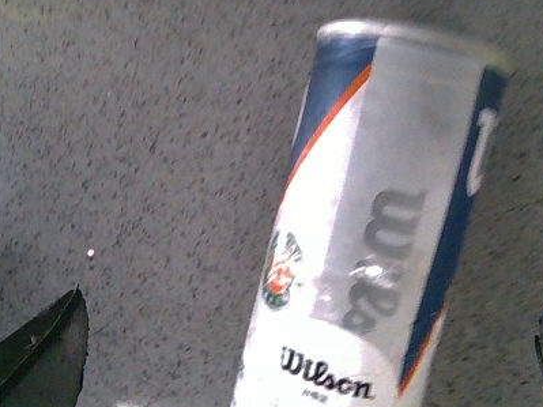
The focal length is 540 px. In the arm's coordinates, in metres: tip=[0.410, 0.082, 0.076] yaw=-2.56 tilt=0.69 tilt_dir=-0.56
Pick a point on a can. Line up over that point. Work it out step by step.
Can: pixel (400, 105)
Going straight down, the gripper lands at: (362, 277)
Error right in the picture ≈ 0.013 m
Error up in the picture ≈ 0.057 m
Picture right, in the arm's axes = (cos(yaw), sin(yaw)) = (cos(-2.56), sin(-2.56)) = (-0.836, -0.549)
Picture up, in the arm's axes = (-sin(yaw), cos(yaw)) = (0.549, -0.836)
Move = error right × picture right + error up × picture up = 0.013 × (-0.836, -0.549) + 0.057 × (0.549, -0.836) = (0.020, -0.055) m
New position = tip + move = (0.410, 0.082) + (0.020, -0.055) = (0.430, 0.027) m
Length of the move = √(0.020² + (-0.055)²) = 0.059 m
Lined up to begin with (within 0.02 m)? 0.059 ≥ 0.02, so no
